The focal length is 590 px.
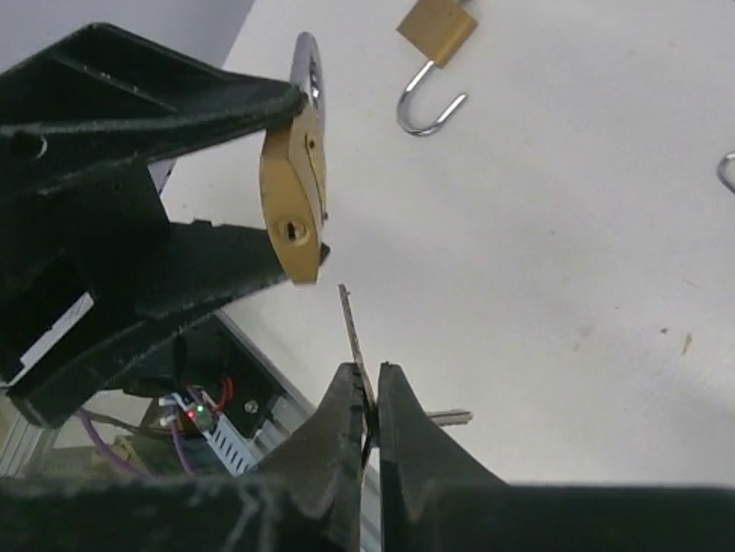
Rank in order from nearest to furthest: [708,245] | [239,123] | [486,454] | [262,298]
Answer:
[239,123] → [708,245] → [486,454] → [262,298]

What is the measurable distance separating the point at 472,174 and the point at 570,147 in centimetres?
8.4

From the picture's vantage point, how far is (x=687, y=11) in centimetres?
42.8

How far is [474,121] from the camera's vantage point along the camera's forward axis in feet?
1.692

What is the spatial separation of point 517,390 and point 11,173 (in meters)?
0.376

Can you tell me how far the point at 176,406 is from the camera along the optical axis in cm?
69.4

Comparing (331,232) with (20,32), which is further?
(20,32)

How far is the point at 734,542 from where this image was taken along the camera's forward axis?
0.031 m

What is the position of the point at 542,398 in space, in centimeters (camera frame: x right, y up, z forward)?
(13.2, -9.3, 43.9)

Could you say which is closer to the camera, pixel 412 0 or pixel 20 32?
pixel 412 0

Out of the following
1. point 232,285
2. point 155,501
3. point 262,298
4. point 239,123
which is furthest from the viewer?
point 262,298

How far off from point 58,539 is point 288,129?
170mm

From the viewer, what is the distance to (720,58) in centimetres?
40.8

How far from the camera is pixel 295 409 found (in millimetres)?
583

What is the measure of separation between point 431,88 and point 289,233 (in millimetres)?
388

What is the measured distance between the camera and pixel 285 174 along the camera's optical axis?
0.612 ft

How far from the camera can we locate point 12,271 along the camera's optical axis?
19.8 cm

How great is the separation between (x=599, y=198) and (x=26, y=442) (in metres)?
0.874

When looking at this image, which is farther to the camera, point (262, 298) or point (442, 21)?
point (262, 298)

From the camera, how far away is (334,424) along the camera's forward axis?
0.100 metres

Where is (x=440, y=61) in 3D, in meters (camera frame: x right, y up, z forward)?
(0.066, 0.192, 0.536)

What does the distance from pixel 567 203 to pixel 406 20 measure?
9.60 inches

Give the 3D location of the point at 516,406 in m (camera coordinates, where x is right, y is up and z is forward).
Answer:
(0.115, -0.101, 0.449)
